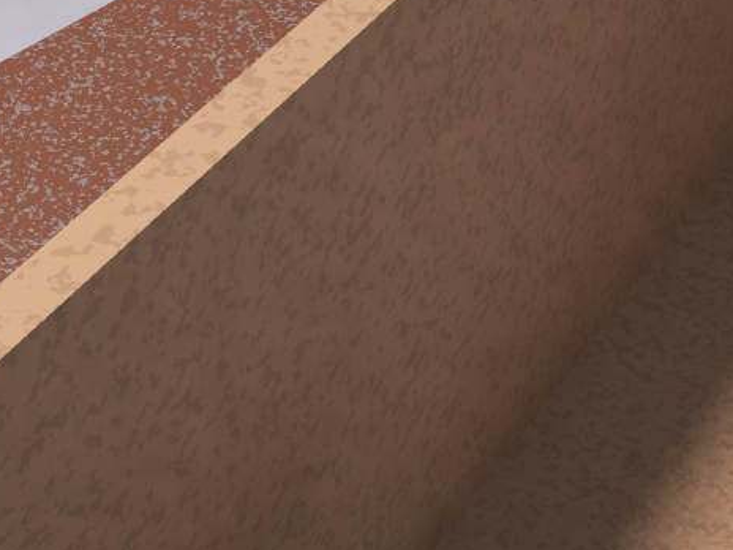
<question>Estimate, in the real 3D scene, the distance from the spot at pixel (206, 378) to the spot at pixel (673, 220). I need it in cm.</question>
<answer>Approx. 31.0cm.</answer>
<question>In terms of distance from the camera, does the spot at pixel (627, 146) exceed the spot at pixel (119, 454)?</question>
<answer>Yes.</answer>
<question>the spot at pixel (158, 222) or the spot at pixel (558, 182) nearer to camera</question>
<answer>The spot at pixel (158, 222).</answer>
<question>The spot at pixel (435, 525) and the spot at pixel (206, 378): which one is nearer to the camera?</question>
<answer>The spot at pixel (206, 378).</answer>
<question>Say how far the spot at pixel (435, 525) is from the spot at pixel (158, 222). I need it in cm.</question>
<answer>Approx. 23.0cm.</answer>
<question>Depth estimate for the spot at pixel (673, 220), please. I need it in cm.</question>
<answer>Approx. 57.6cm.</answer>
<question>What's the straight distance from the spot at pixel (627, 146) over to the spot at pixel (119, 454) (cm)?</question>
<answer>Approx. 25.1cm.</answer>
